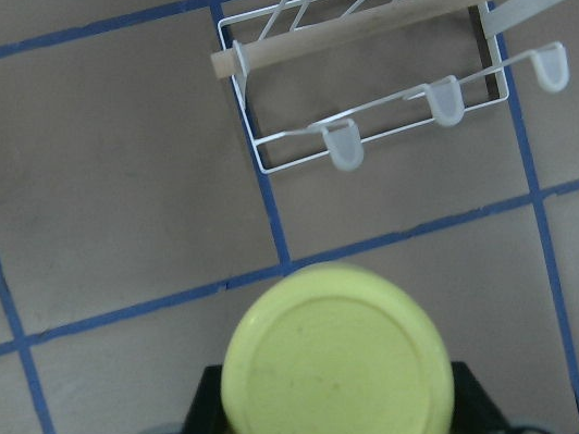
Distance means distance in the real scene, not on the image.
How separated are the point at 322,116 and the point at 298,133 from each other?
2.6 centimetres

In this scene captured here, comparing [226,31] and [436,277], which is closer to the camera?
[226,31]

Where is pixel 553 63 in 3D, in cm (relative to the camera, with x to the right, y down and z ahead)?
(15.4, -9.0, 29.2)

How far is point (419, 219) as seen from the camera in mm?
459

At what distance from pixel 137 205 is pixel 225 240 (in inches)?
3.22

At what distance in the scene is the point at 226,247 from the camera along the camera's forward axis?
0.45 meters

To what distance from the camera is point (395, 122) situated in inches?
17.61

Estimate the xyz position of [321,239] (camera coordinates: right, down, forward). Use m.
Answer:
(0.029, 0.020, 0.454)

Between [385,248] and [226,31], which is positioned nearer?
[226,31]

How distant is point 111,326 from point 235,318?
108 mm

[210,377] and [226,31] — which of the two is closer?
[210,377]

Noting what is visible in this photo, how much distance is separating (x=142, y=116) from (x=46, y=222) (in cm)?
12.2

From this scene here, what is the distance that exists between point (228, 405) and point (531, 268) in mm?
415

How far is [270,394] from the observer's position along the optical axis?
131 millimetres

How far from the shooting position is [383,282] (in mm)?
136

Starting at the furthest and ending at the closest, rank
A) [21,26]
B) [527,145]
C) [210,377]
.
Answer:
[527,145]
[21,26]
[210,377]

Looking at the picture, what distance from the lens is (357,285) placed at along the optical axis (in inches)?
5.21

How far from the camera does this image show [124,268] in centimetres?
44.4

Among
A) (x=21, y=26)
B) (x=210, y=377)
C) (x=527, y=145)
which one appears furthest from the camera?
(x=527, y=145)

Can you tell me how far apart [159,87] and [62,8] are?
0.10 m

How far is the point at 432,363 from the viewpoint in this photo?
0.428ft

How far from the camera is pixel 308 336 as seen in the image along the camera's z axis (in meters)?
0.13

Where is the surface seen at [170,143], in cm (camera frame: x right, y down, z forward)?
(-10.3, -6.4, 43.6)
